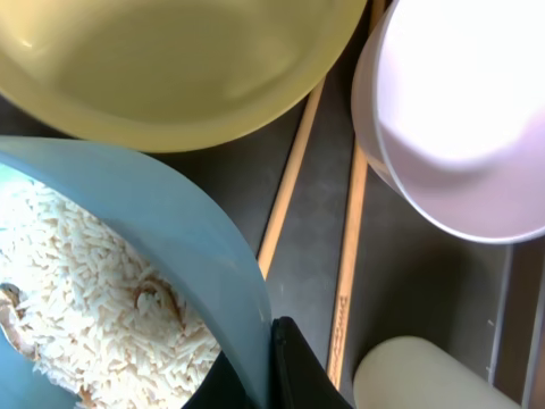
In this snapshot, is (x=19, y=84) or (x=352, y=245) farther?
(x=352, y=245)

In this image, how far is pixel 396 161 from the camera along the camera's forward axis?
0.591ft

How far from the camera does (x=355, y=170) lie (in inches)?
7.42

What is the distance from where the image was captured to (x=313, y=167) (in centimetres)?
18.7

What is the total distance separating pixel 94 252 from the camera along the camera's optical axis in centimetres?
11.5

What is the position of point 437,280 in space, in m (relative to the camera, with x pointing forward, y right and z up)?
(0.208, 0.092, -0.042)

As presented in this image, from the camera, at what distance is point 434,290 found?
0.684ft

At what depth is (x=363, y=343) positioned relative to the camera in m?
0.210

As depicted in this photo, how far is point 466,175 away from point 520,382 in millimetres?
127

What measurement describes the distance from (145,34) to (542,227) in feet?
0.619

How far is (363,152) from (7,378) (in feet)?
0.545

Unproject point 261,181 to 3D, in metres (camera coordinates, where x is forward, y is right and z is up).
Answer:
(0.185, -0.006, 0.012)

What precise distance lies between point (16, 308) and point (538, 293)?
245 mm

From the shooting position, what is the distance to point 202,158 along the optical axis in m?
0.179

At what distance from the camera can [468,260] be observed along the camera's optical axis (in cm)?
20.8

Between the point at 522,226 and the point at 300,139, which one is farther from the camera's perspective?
the point at 300,139

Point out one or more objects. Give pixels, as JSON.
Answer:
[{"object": "light blue bowl", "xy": [179, 227]}]

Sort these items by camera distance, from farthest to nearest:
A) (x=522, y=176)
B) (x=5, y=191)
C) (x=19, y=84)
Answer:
(x=522, y=176), (x=19, y=84), (x=5, y=191)
